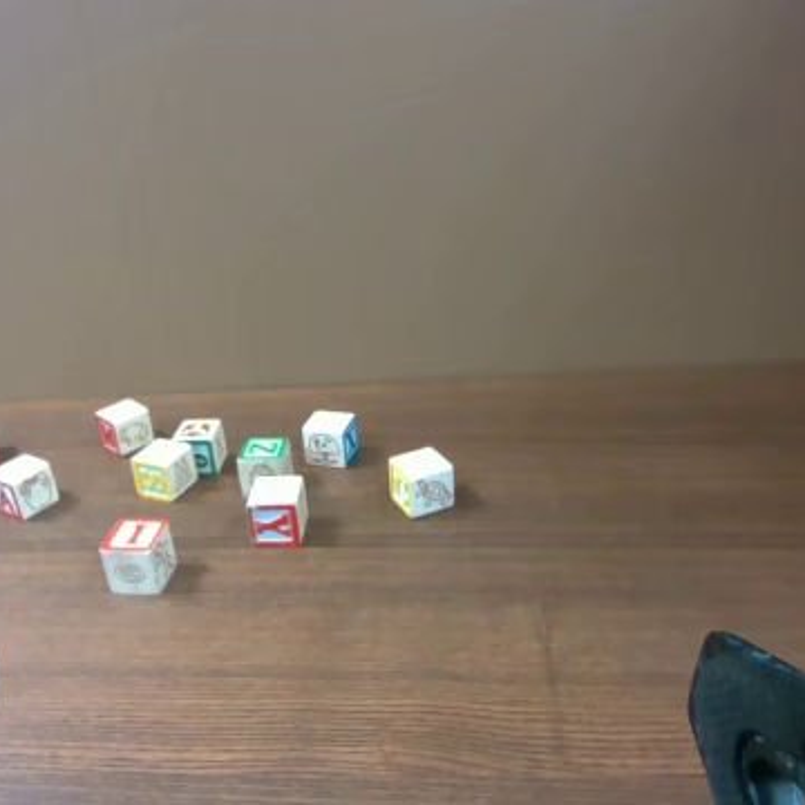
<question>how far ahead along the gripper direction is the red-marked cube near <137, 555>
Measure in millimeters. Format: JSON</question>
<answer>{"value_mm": 248}</answer>
